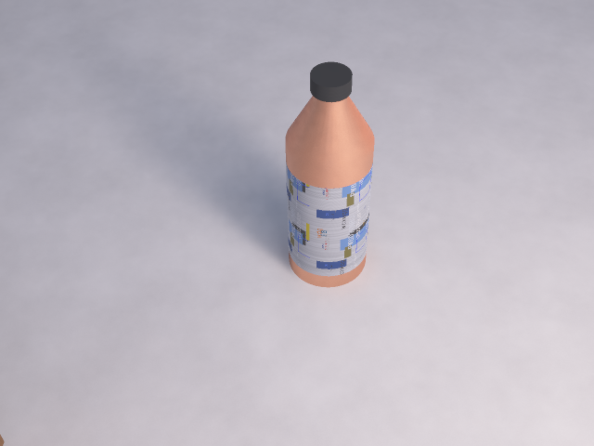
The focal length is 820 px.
<question>Quick check: how far is the spot at 367,433 from the bottle near 329,181? Give it in inches.</question>
<answer>7.4</answer>
<question>Tell me how far into the scene the spot at 329,190 sits, measured from the camera. Give it in inches.</question>
<answer>24.2</answer>
<question>Give me the range from the camera to the bottle near 329,181. Give it in inches.</question>
<answer>23.9</answer>
<question>How far is the spot at 349,78 from where the picture was taken? Give it in inches.</question>
<answer>22.6</answer>
